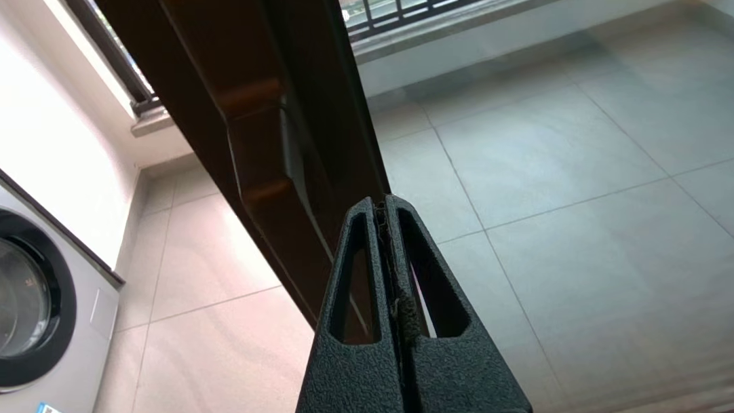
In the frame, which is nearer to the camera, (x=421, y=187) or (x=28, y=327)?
(x=28, y=327)

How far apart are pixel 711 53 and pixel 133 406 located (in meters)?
2.446

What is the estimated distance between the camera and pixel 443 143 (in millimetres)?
1755

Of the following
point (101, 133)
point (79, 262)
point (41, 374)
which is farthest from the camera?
point (101, 133)

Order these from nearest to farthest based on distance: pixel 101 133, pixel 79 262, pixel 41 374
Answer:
pixel 41 374, pixel 79 262, pixel 101 133

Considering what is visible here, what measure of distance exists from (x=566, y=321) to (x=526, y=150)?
68.5cm

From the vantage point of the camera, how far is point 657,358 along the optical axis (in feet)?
3.559

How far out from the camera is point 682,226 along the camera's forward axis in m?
1.315

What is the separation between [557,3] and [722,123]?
74.2 centimetres

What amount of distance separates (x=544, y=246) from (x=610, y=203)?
27.3 cm

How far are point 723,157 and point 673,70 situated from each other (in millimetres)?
482

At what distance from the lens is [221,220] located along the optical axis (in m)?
1.762

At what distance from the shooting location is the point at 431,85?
6.427 feet

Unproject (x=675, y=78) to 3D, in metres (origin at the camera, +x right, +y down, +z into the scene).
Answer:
(1.175, -0.488, 1.723)

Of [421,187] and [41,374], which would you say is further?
[421,187]

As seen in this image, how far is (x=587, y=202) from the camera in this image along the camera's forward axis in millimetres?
1432

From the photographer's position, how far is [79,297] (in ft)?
4.368

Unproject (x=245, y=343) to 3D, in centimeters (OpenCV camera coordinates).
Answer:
(-38.9, 43.7, 134.8)

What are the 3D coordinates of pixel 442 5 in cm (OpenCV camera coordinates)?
(30.9, -83.2, 185.2)

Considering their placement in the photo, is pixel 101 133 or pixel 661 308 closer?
pixel 661 308

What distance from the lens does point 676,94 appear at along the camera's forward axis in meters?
1.672

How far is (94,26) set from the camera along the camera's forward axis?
1.661 m

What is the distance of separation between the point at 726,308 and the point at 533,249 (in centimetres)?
48.1
